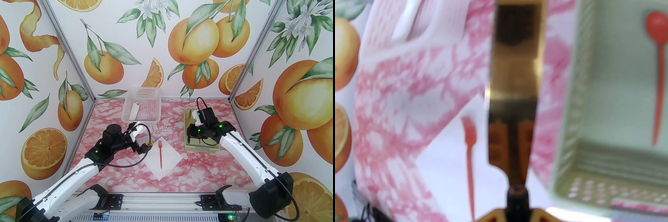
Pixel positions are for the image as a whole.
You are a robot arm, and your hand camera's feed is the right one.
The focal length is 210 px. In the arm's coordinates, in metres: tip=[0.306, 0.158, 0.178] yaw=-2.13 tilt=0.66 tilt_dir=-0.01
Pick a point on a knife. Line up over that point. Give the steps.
Knife: pixel (514, 94)
Where the gripper would land: (570, 172)
Error right in the image: about 0.007 m (as if seen from straight overhead; perspective puts the point's pixel left of the landing spot)
Error up in the image: about 0.054 m
Image right, in the arm's axes = (cos(yaw), sin(yaw)) = (cos(-2.13), sin(-2.13)) = (-0.531, -0.848)
Image up, in the arm's axes = (-sin(yaw), cos(yaw)) = (0.848, -0.531)
Move = error right * image right + error up * image up = 0.007 * (-0.531, -0.848) + 0.054 * (0.848, -0.531) = (0.042, -0.035) m
New position = tip + move = (0.306, 0.158) + (0.042, -0.035) = (0.348, 0.123) m
Distance to move = sqrt(0.042^2 + (-0.035)^2) = 0.055 m
Lined up to begin with (within 0.02 m)? 0.055 >= 0.02, so no
